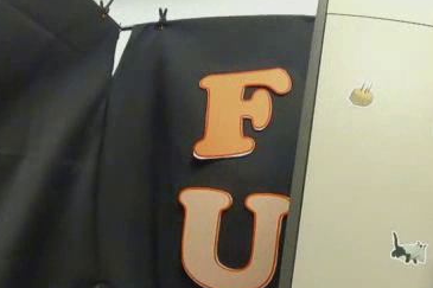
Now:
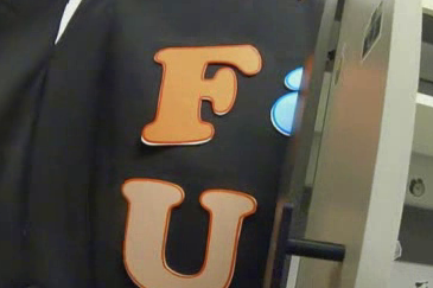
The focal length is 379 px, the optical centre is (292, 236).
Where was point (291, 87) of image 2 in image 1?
hidden
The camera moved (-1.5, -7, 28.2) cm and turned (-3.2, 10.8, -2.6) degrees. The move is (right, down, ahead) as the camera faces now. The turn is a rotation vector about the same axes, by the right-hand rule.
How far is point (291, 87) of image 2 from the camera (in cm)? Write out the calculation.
Match in image 1: hidden, so can't triangulate
Estimated depth ≈ 77.6 cm
